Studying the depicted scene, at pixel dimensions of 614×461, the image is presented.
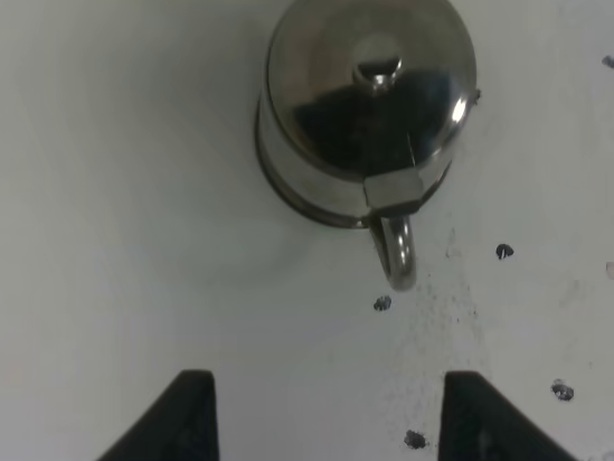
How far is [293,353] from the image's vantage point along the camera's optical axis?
320mm

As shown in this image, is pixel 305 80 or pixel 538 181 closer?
pixel 305 80

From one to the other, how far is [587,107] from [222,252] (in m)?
0.19

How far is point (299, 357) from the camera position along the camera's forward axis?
32.0 cm

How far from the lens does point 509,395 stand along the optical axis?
1.050ft

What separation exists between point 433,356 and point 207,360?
0.350ft

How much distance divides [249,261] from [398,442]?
0.11 meters

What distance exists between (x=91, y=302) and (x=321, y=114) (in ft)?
0.51

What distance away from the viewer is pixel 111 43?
0.34 metres

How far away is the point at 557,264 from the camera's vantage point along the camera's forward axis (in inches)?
12.85

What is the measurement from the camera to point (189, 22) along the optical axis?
0.34 metres

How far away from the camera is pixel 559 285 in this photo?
0.33m

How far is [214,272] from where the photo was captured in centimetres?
32.5

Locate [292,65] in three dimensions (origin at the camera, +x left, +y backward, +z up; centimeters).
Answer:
(0.5, -23.8, 5.8)

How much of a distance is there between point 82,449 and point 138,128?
0.499ft

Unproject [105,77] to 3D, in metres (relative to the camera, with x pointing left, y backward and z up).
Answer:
(0.099, -0.338, 0.075)

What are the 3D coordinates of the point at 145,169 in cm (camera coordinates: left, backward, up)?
(7.8, -33.1, 3.0)

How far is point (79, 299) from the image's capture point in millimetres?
321

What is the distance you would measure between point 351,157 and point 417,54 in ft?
0.14

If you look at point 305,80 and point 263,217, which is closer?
point 305,80
